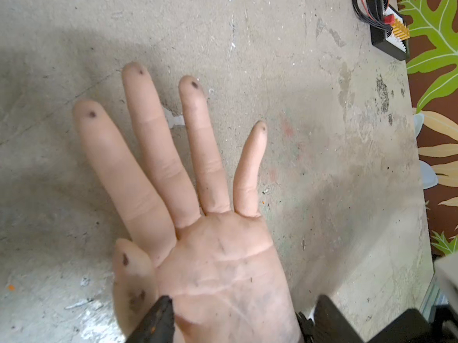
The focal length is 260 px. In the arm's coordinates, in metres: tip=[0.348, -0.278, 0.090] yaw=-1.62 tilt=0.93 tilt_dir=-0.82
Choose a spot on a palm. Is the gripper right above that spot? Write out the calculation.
Palm: pixel (219, 277)
Where the gripper would land: (196, 289)
Offset right in the picture: about 0.012 m
Offset up in the picture: about 0.003 m
Picture right, in the arm's axes = (cos(yaw), sin(yaw)) = (cos(-1.62), sin(-1.62)) = (-0.049, -0.999)
Picture up, in the arm's axes = (-sin(yaw), cos(yaw)) = (0.999, -0.049)
Move = offset right * picture right + offset up * picture up = 0.012 * (-0.049, -0.999) + 0.003 * (0.999, -0.049) = (0.002, -0.012) m
Goal = tip + move = (0.348, -0.278) + (0.002, -0.012) = (0.350, -0.290) m
Distance to move = sqrt(0.002^2 + (-0.012)^2) = 0.012 m
Lined up (within 0.02 m)? 0.012 < 0.02, so yes
